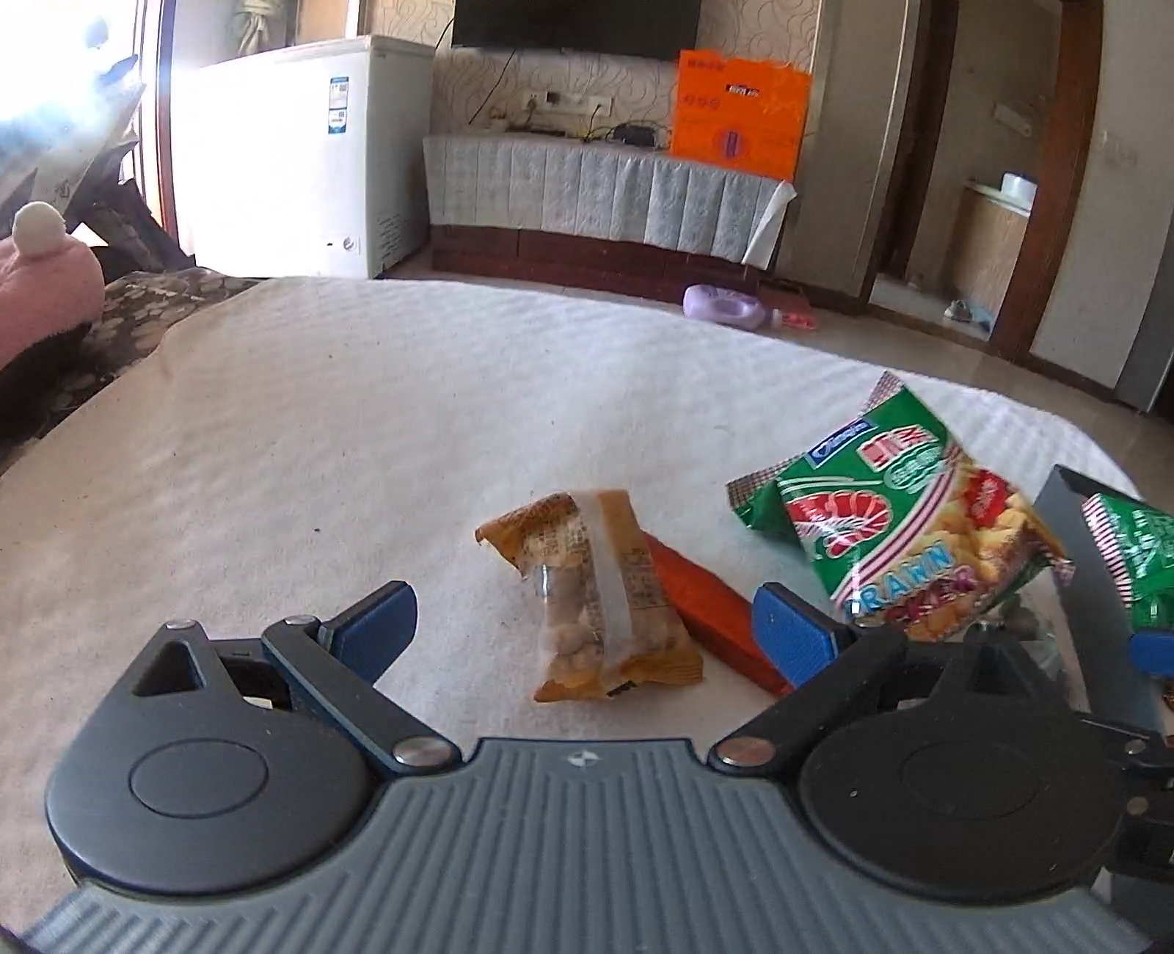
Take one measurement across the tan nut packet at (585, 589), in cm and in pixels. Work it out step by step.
True size ≈ 6.8 cm
Opposite edges: (551, 495), (621, 688)
Size in pixels = √((621 − 551)² + (688 − 495)²) = 205 px
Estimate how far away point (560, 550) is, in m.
0.175
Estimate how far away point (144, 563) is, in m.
0.182
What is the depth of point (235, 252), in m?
1.657
